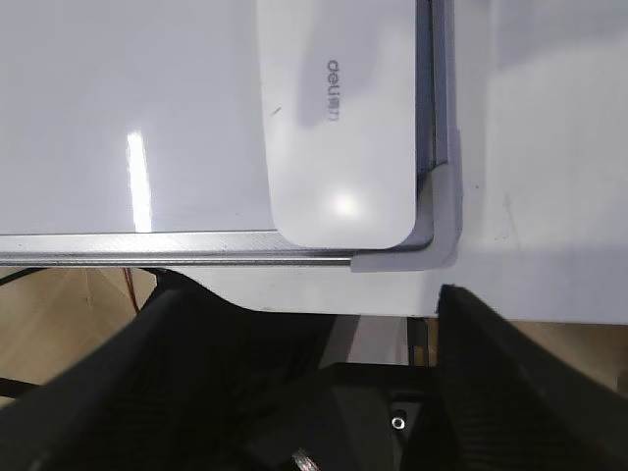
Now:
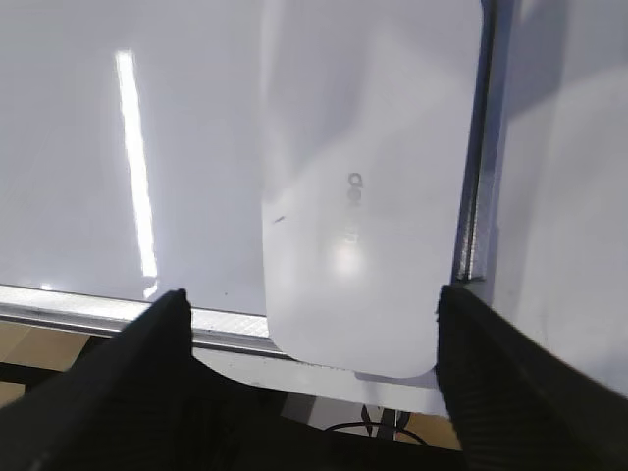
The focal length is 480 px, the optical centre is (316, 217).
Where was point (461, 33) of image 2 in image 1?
out of view
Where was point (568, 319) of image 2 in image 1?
[528, 205]
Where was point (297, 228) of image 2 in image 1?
[290, 115]
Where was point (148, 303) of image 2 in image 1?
[170, 233]
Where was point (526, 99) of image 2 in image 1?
[467, 16]
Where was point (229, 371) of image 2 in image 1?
[241, 298]
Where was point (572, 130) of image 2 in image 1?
[507, 37]
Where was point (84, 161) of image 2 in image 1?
[116, 112]
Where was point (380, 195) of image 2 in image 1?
[353, 77]
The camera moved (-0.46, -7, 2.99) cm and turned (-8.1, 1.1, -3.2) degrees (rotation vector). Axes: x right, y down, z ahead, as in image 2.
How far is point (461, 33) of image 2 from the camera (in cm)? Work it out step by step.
In image 1: out of view, so can't triangulate
Depth ≈ 12.6 cm
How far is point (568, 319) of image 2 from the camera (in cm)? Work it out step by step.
In image 1: (528, 205)
Lens distortion: small
With the camera's turn undone = (528, 205) rotated by (8.1, -1.1, 3.2) degrees = (522, 149)
Shift in y = 149 - 319 = -170 px
Pixels from centre = 149 - 217 = -68 px
Depth = (focal length * move down - pixels from centre * move ahead) / shift = (480 * (-7) - (-68) * 2.99) / (-170) = (-3360 - (-203.32)) / (-170) = -3156.68 / (-170) = 18.6 cm
